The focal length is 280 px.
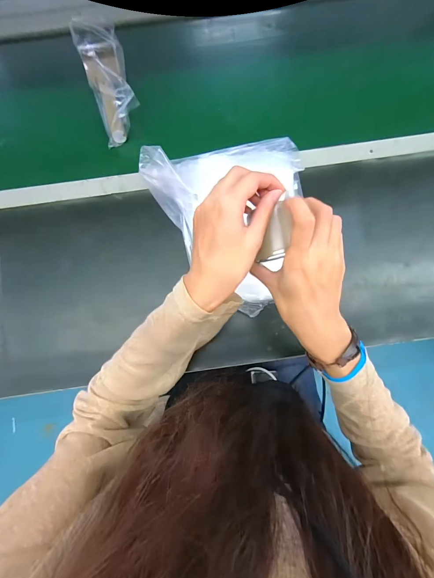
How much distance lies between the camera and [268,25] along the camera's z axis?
1.688 feet

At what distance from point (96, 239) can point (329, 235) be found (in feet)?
1.18

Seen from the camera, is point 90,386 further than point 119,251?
No

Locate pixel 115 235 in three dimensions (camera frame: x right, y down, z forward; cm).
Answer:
(-16.8, -8.8, 45.8)

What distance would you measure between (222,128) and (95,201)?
267mm

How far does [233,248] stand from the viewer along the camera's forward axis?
25.2cm

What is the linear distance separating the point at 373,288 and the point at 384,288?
0.02m

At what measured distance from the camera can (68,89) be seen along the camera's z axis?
0.72m

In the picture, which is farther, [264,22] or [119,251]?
[264,22]

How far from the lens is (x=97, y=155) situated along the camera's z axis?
0.85 meters

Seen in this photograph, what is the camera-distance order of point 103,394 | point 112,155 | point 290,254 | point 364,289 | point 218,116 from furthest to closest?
point 112,155 → point 218,116 → point 364,289 → point 103,394 → point 290,254

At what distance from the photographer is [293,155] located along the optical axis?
45.2 centimetres

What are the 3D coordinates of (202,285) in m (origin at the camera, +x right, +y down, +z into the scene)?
(-0.014, -0.004, 0.265)

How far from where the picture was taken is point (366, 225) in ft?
1.51

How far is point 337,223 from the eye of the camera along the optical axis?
10.87 inches

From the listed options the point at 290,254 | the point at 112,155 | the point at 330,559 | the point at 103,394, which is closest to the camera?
the point at 330,559

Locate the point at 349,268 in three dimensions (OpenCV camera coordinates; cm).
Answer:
(21.8, -3.3, 45.8)

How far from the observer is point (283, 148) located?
45.3cm

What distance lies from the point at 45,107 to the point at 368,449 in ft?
3.19

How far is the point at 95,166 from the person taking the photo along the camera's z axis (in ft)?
2.82

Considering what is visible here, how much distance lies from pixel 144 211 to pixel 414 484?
499 mm

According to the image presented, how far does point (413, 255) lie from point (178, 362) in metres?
0.41

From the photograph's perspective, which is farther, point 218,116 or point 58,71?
point 58,71
